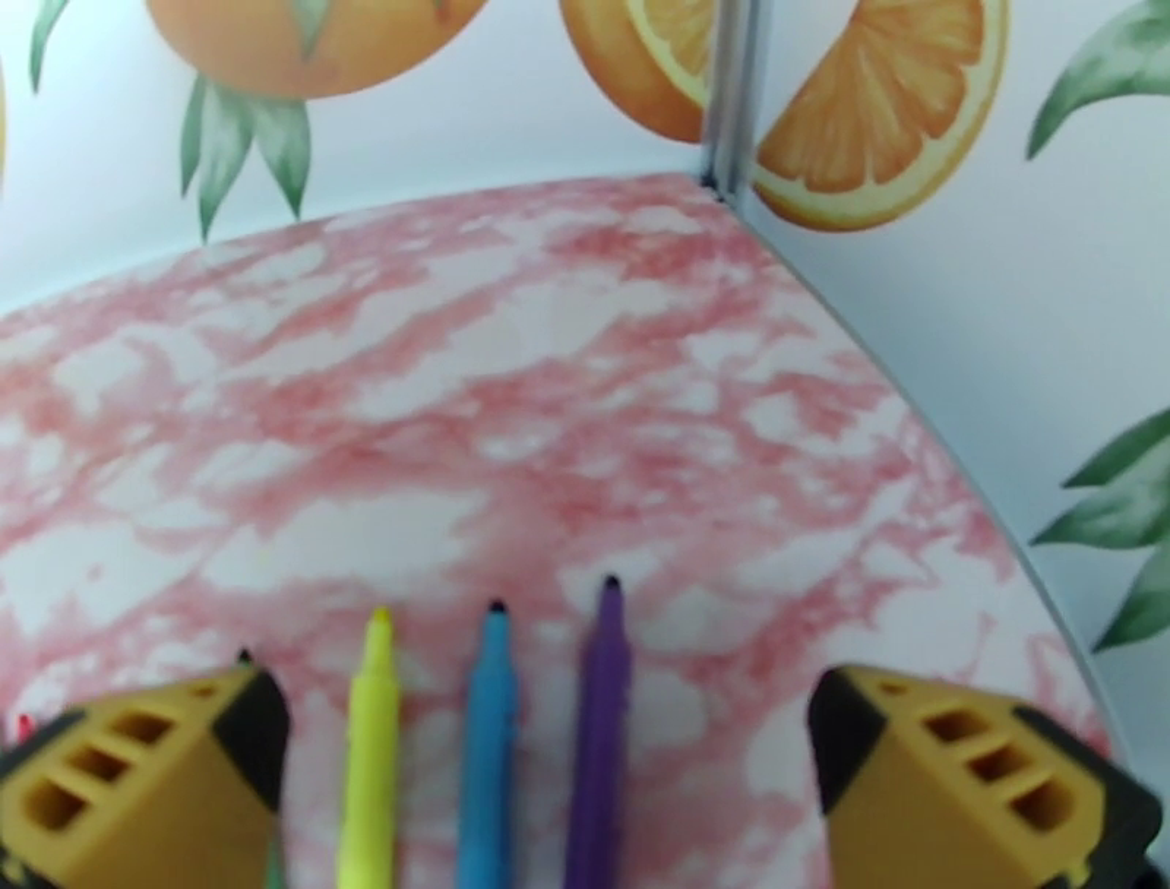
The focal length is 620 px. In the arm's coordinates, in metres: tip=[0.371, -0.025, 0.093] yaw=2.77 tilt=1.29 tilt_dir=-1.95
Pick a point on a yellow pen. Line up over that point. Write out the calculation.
Yellow pen: pixel (367, 819)
Where the gripper would land: (557, 809)
Gap right in the image ~ -0.051 m
Gap up in the image ~ -0.009 m
Image right, in the arm's axes = (cos(yaw), sin(yaw)) = (cos(2.77), sin(2.77)) = (-0.932, 0.363)
Image up, in the arm's axes = (-sin(yaw), cos(yaw)) = (-0.363, -0.932)
Move = gap right * image right + gap up * image up = -0.051 * (-0.932, 0.363) + (-0.009) * (-0.363, -0.932) = (0.051, -0.010) m
New position = tip + move = (0.371, -0.025) + (0.051, -0.010) = (0.422, -0.035) m
Length of the move = sqrt(0.051**2 + (-0.010)**2) = 0.052 m
Already lined up (within 0.02 m)? 0.052 >= 0.02, so no
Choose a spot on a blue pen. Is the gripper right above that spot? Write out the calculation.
Blue pen: pixel (484, 797)
Where the gripper would land: (557, 809)
Gap right in the image ~ -0.020 m
Gap up in the image ~ 0.001 m
Image right, in the arm's axes = (cos(yaw), sin(yaw)) = (cos(2.77), sin(2.77)) = (-0.932, 0.363)
Image up, in the arm's axes = (-sin(yaw), cos(yaw)) = (-0.363, -0.932)
Move = gap right * image right + gap up * image up = -0.020 * (-0.932, 0.363) + 0.001 * (-0.363, -0.932) = (0.018, -0.008) m
New position = tip + move = (0.371, -0.025) + (0.018, -0.008) = (0.389, -0.033) m
Length of the move = sqrt(0.018**2 + (-0.008)**2) = 0.01970 m
Lined up (within 0.02 m)? 0.01970 < 0.02, so yes
